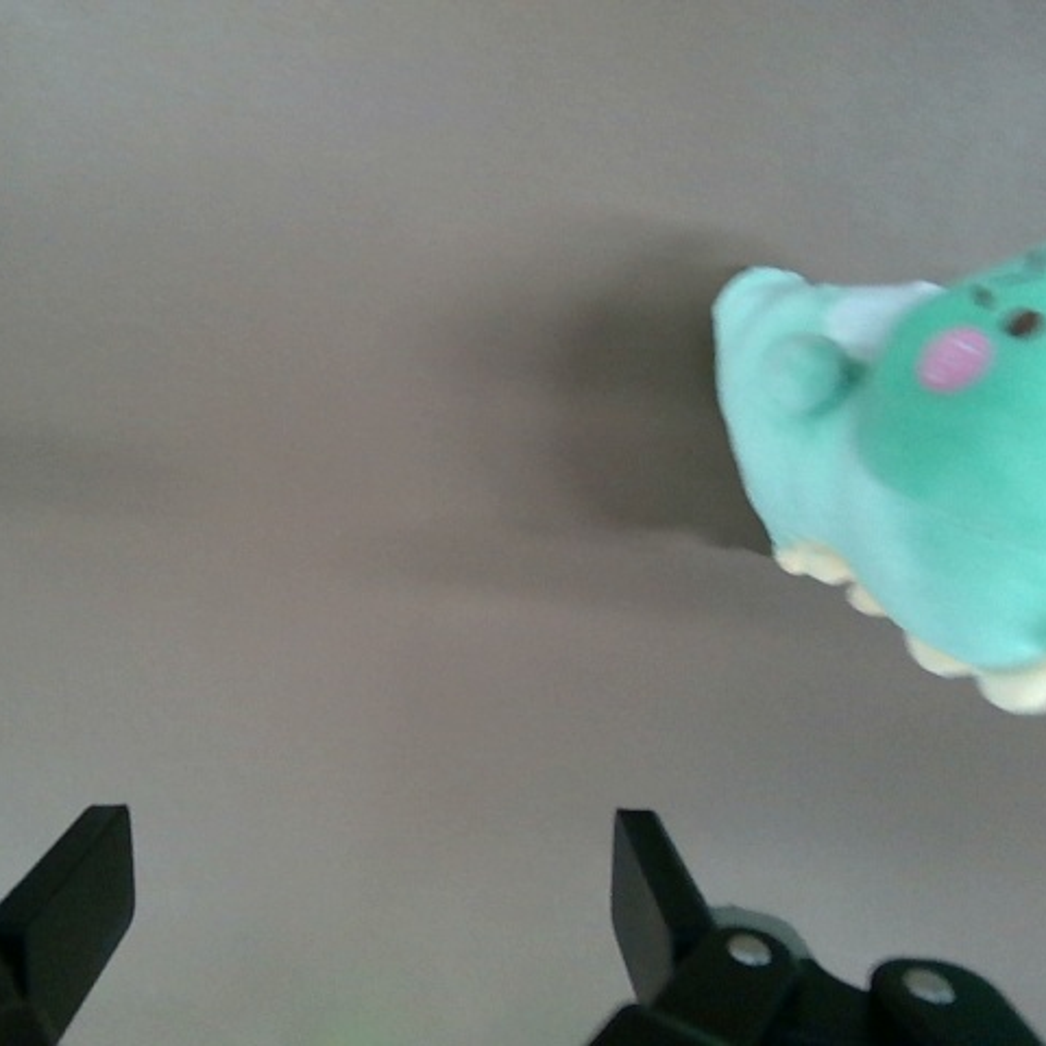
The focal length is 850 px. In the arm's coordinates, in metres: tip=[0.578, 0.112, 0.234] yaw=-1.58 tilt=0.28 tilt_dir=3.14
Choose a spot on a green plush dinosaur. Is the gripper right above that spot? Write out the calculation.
Green plush dinosaur: pixel (953, 491)
Spot straight below the gripper: (406, 458)
Gap right in the image ≈ 0.149 m
Gap up in the image ≈ 0.041 m (measured parallel to the ground, though from here the point appears below the landing spot)
Image right, in the arm's axes = (cos(yaw), sin(yaw)) = (cos(-1.58), sin(-1.58)) = (-0.009, -1.000)
Image up, in the arm's axes = (-sin(yaw), cos(yaw)) = (1.000, -0.009)
Move = gap right × image right + gap up × image up = 0.149 × (-0.009, -1.000) + 0.041 × (1.000, -0.009) = (0.040, -0.149) m
Goal = tip + move = (0.578, 0.112) + (0.040, -0.149) = (0.618, -0.037) m
Length of the move = √(0.040² + (-0.149)²) = 0.154 m
Lined up (within 0.02 m)? 0.154 ≥ 0.02, so no
